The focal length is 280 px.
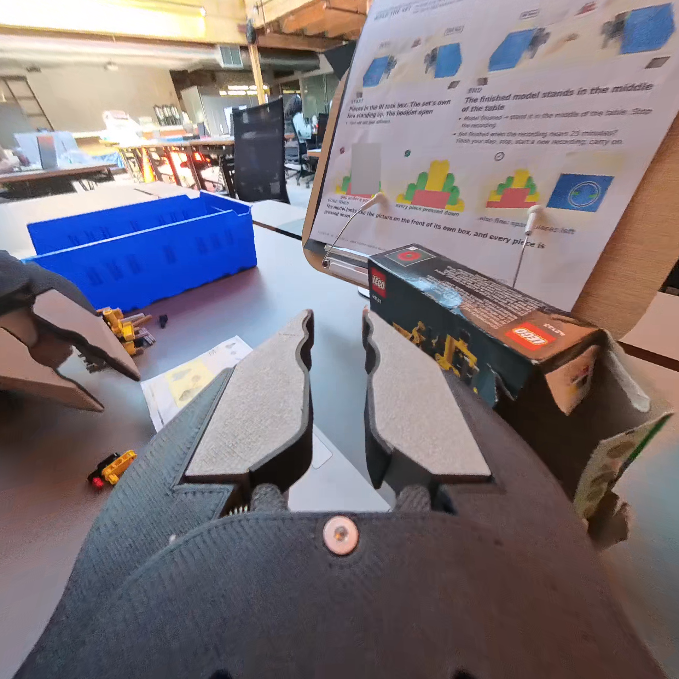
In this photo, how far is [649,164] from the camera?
0.18 meters

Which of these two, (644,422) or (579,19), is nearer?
(644,422)

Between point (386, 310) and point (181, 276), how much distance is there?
36.0cm

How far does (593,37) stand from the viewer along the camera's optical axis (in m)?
0.20

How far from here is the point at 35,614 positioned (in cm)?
15.8

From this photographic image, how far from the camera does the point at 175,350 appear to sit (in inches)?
13.39

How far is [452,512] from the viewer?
5.8cm

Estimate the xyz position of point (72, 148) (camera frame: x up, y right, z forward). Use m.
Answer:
(1.815, -2.542, 2.711)

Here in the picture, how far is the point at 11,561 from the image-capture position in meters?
0.18

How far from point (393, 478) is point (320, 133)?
17.887 ft

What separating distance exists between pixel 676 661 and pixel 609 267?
0.695 ft

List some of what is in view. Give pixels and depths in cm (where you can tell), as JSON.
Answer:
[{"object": "blue bin", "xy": [146, 250], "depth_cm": 38.8}, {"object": "larger yellow lego sub-build", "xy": [123, 330]}, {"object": "instruction sheet", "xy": [496, 139], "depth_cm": 23.4}, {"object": "lego set box", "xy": [474, 330], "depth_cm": 14.3}]

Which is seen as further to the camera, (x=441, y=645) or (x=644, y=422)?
(x=644, y=422)

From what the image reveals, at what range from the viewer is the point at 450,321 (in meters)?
0.16

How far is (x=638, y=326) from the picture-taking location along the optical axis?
0.32 meters

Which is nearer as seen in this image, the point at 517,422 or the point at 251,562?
the point at 251,562

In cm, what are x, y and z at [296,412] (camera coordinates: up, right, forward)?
(-2.0, -1.2, 7.9)

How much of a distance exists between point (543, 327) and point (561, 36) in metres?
0.23
